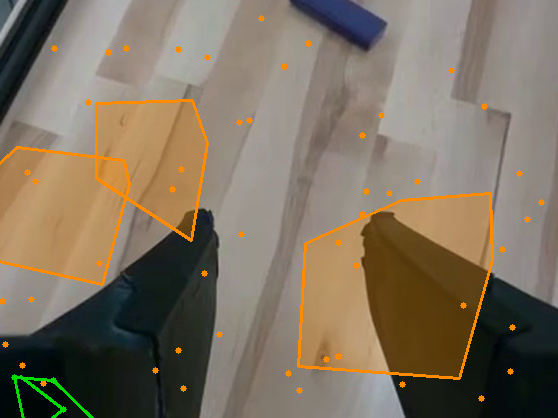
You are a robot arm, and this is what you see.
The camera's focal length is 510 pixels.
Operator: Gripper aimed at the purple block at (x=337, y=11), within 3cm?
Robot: No
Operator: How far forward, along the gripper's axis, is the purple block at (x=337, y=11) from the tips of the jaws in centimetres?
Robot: Approximately 30.1cm
